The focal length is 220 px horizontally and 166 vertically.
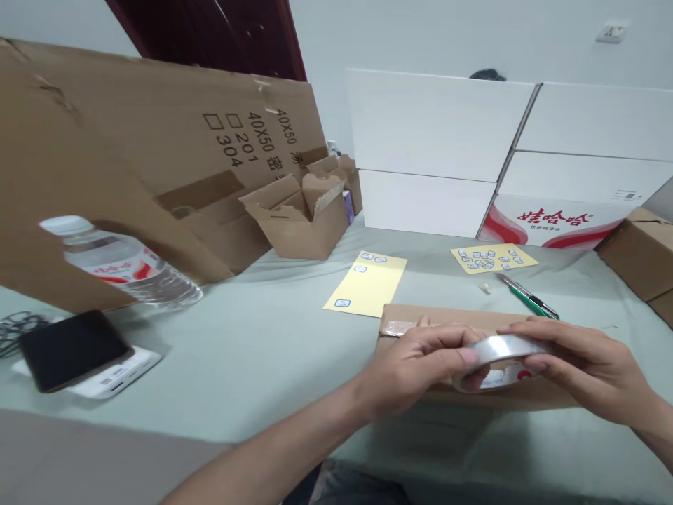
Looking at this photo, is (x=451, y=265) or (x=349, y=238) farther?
(x=349, y=238)

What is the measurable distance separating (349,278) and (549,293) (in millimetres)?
460

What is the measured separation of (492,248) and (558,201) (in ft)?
0.721

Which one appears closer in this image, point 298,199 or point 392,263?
point 392,263

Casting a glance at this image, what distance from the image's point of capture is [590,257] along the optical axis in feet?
1.384

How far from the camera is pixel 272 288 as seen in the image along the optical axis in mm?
533

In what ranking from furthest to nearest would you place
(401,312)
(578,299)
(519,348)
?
1. (578,299)
2. (401,312)
3. (519,348)

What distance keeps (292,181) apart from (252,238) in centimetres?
20.9

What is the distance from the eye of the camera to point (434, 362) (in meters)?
0.122

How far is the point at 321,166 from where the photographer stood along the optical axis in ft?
2.278

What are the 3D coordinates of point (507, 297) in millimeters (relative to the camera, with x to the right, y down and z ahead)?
(350, 129, 380)

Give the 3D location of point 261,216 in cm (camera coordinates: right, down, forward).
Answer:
(-13.3, -9.2, 50.8)

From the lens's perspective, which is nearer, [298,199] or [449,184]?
[298,199]

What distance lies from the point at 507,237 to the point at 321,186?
0.559 meters

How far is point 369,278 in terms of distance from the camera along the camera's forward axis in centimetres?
50.4

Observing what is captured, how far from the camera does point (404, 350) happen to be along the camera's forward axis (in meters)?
0.154

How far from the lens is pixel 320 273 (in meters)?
0.543

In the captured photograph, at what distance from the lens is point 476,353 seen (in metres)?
0.127

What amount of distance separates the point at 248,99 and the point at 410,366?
0.648 metres

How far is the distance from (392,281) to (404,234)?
0.248m

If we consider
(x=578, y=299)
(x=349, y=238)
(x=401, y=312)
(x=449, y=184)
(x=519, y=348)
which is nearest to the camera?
(x=519, y=348)

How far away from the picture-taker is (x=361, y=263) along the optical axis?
0.544 meters

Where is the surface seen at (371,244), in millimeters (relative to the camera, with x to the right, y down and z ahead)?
(94, -28, 609)
